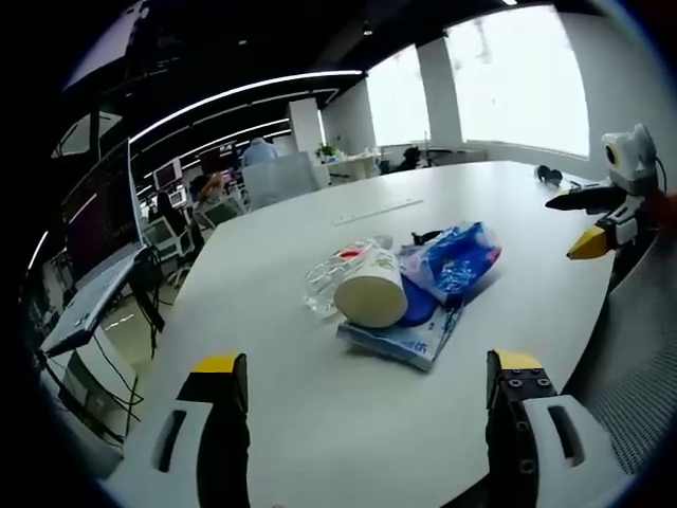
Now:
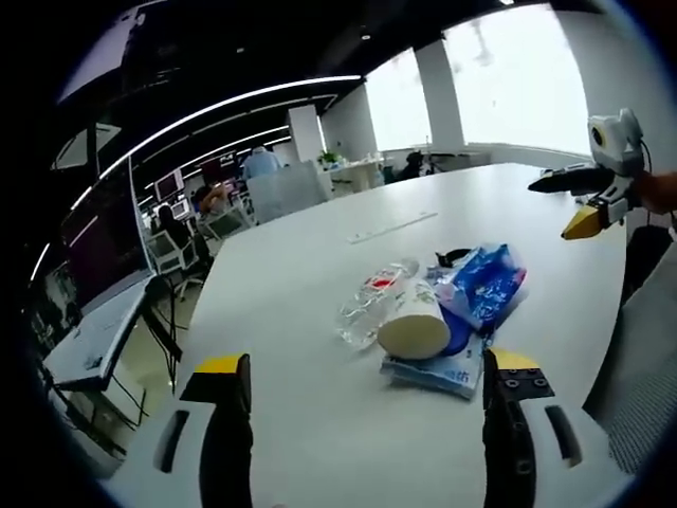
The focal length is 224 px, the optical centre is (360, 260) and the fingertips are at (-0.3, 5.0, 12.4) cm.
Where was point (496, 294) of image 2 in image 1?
[466, 270]
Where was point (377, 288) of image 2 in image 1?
[344, 258]
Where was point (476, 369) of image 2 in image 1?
[437, 342]
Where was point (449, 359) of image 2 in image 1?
[409, 329]
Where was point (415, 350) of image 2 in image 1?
[372, 317]
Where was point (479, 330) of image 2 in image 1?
[444, 304]
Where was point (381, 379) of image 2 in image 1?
[339, 344]
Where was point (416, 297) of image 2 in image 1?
[374, 262]
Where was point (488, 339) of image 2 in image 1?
[453, 313]
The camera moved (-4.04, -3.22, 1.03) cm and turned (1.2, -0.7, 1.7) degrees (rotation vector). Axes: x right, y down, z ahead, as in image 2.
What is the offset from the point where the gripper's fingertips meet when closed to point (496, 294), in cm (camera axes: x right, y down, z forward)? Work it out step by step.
Same point in image 1: (466, 270)
Lens distortion: too large to triangulate
Depth ≈ 26.4 cm
Right of the camera ≈ 18.7 cm
Down from the camera ≈ 4.7 cm
From the fingertips = (right, down, depth) - fingertips = (18.7, 4.7, 26.4) - (-0.3, 5.0, 12.4) = (19.0, -0.3, 14.0) cm
If I closed now, would that point be between the fingertips? no
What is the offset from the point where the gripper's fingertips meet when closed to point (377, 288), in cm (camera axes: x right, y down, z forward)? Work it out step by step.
Same point in image 1: (344, 258)
Lens distortion: small
Corrected for the turn = (344, 258) rotated by (-1.2, 0.7, -1.7) degrees = (347, 263)
Disparity in x = 347 - 377 = -30 px
Pixels from centre = 347 - 360 = -13 px
Depth = (focal length * move right - pixels from centre * move ahead) / disparity = (224 * (-4.04) - (-13) * 1.03) / (-30) = (-904.96 - (-13.39)) / (-30) = -891.57 / (-30) = 29.7 cm
Right of the camera = (x - centre x) * depth / focal length = (377 - 360) * 29.7 / 224 = 2.3 cm
Down from the camera = (y - centre y) * depth / focal length = (288 - 260) * 29.7 / 224 = 3.7 cm
From the fingertips = (right, down, depth) - fingertips = (2.3, 3.7, 29.7) - (-0.3, 5.0, 12.4) = (2.6, -1.3, 17.3) cm
If I closed now, would that point be between the fingertips? no
